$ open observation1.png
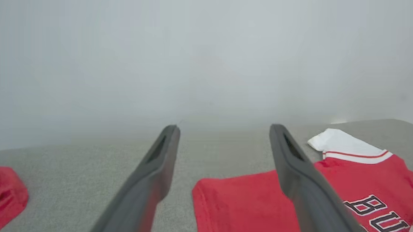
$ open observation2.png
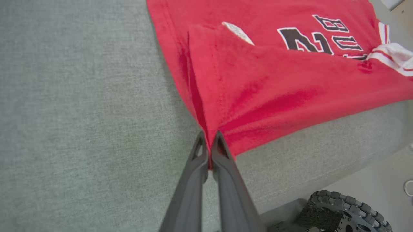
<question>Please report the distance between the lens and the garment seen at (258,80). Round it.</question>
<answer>approximately 16 cm</answer>
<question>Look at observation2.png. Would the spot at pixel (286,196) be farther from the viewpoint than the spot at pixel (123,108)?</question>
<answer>yes</answer>
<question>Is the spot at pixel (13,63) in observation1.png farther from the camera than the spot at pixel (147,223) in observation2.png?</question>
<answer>yes</answer>
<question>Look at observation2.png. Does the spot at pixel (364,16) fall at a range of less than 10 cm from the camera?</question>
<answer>no</answer>
